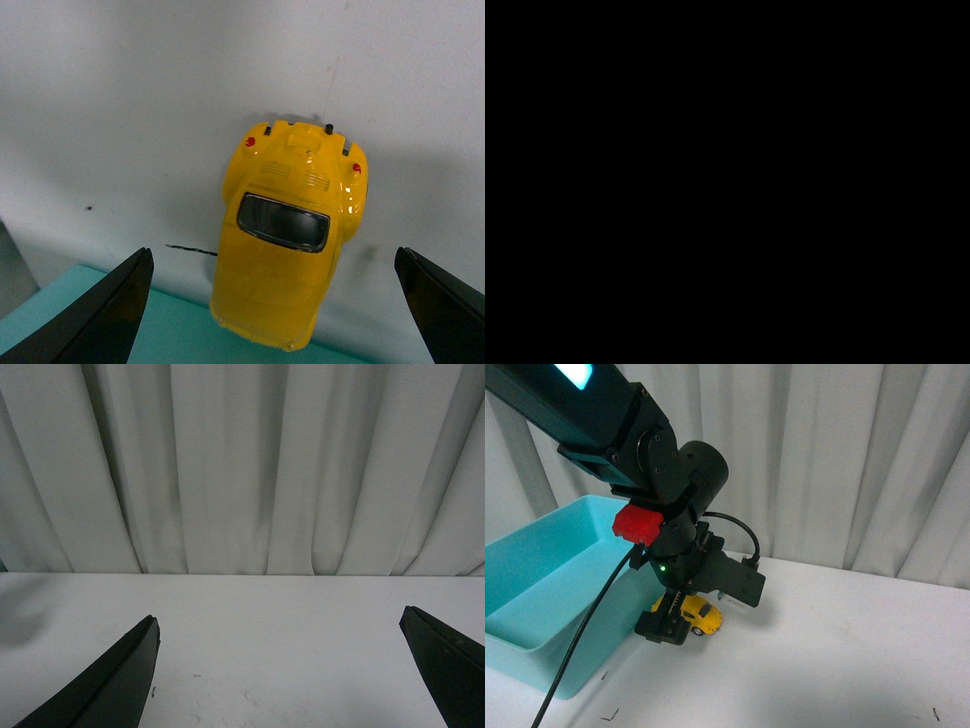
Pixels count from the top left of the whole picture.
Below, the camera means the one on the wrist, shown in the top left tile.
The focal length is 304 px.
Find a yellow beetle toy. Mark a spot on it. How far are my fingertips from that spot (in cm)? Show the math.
Where the fingertips would meet: pixel (268, 250), depth ≈ 10.2 cm
Yellow beetle toy: pixel (287, 251), depth ≈ 8.7 cm
Ahead = object depth − fingertip depth = 8.7 − 10.2 = -1.5 cm
Right of the fingertips ≈ 0.4 cm
Down from the fingertips ≈ -0.3 cm
Total distance = √(ahead² + right² + down²) = √((-1.5)² + 0.4² + (-0.3)²) = 1.6 cm
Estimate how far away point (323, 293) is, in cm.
9.5
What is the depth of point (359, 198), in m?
0.090
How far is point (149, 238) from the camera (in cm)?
16.3
